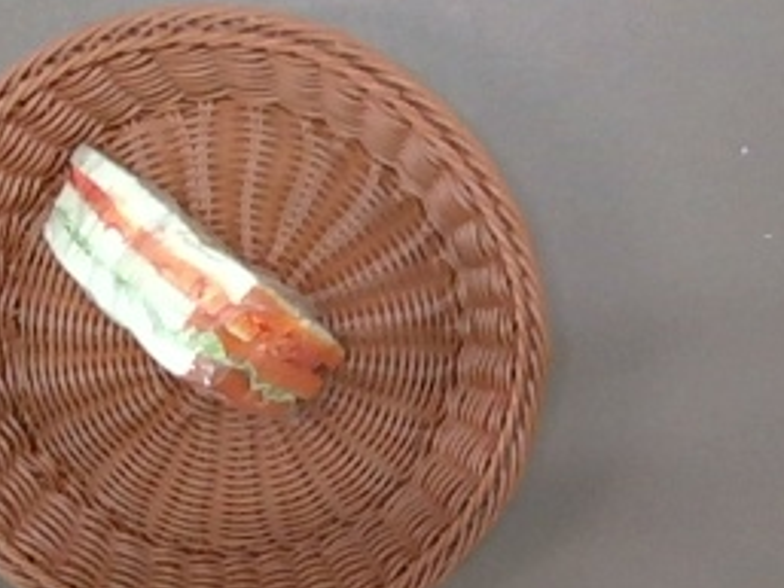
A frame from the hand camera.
Q: Two boxes are each made to snugly fit one item, the sandwich or the round reddish-brown basket located at [16, 461]. Which box is made for the sandwich, the smaller box or the bigger box?
A: the smaller box
Q: When the sandwich is dragged toward the photo's centre, which side of it leads, left or right?
A: right
Q: When sorting by increasing size, is it an error if the sandwich comes later than the round reddish-brown basket located at [16, 461]?
A: yes
